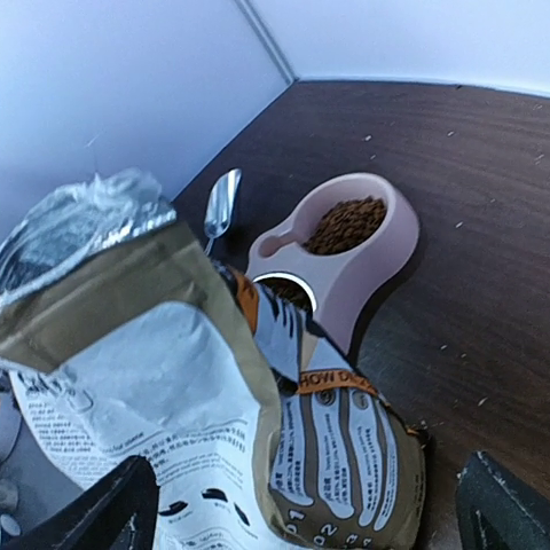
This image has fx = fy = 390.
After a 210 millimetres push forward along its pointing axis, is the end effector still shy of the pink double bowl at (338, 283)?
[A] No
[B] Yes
[B] Yes
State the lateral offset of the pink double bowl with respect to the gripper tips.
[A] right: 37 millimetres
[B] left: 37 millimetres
[A] right: 37 millimetres
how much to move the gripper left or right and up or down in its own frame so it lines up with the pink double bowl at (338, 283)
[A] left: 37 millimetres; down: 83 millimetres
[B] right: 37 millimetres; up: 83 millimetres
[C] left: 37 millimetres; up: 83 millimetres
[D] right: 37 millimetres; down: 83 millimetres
[D] right: 37 millimetres; down: 83 millimetres
